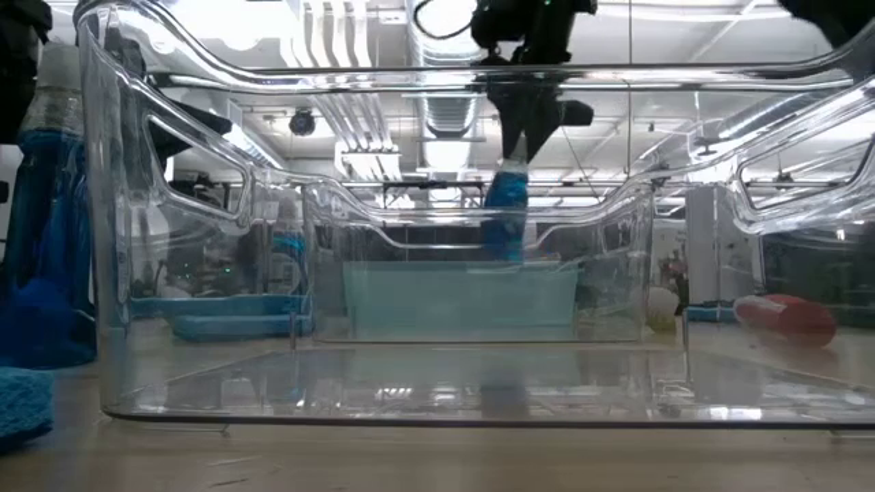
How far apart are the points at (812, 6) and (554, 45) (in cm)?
25.2
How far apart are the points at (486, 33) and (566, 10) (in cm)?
10.9
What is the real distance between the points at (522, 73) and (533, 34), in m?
0.05
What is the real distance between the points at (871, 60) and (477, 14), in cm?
41.8
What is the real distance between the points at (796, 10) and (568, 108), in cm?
25.2
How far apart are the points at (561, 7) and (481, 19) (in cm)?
10.6
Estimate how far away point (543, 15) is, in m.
0.56
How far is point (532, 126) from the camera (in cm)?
60.6
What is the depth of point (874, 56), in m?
0.40
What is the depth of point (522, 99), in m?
0.54
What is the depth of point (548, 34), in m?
0.55
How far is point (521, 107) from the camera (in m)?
0.55
